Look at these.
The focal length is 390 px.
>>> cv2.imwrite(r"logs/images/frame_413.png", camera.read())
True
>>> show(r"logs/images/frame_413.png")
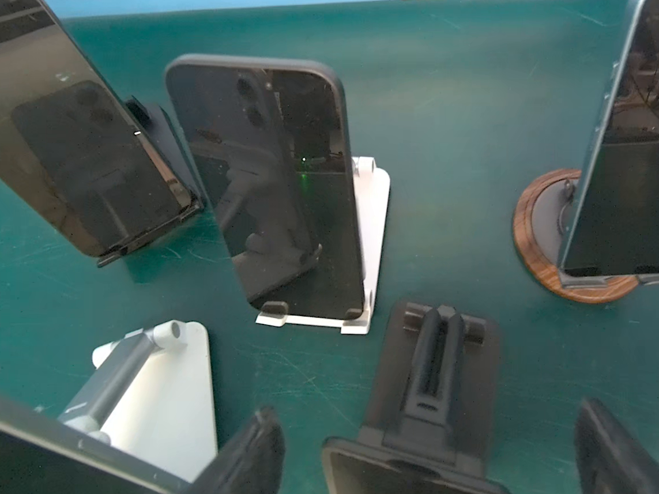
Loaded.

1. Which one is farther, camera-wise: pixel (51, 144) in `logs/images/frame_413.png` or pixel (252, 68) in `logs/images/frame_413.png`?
pixel (51, 144) in `logs/images/frame_413.png`
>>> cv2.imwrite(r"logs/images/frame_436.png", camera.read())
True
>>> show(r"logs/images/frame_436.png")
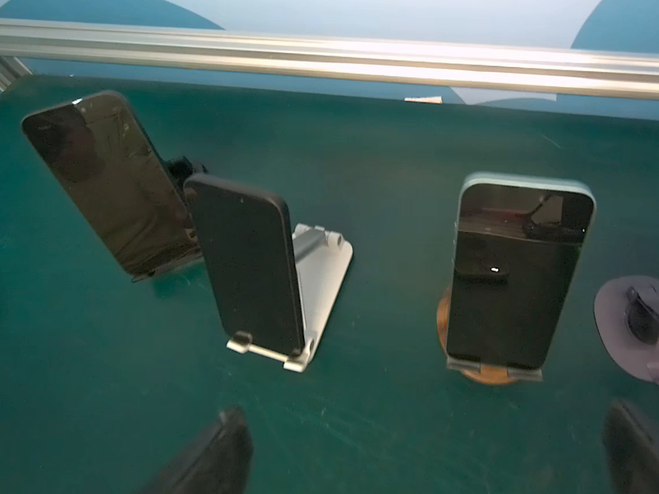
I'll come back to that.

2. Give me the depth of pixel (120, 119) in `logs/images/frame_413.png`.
25.9 cm
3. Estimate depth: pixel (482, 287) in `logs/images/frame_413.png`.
24.7 cm
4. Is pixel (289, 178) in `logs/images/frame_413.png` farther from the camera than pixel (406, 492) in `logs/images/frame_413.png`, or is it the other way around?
pixel (289, 178) in `logs/images/frame_413.png`
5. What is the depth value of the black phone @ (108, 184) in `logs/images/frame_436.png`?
36.5 cm
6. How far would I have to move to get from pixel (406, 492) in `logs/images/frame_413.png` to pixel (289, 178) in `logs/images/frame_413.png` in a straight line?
12.5 cm
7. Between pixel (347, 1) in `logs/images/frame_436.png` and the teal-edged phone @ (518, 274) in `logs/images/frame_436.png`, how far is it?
33.9 cm
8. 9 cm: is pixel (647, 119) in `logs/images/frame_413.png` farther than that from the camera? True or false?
true
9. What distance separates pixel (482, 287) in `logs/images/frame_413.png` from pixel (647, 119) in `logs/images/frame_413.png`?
14.2 cm
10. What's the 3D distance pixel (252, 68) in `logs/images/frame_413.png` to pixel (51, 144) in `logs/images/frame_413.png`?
16.3 cm
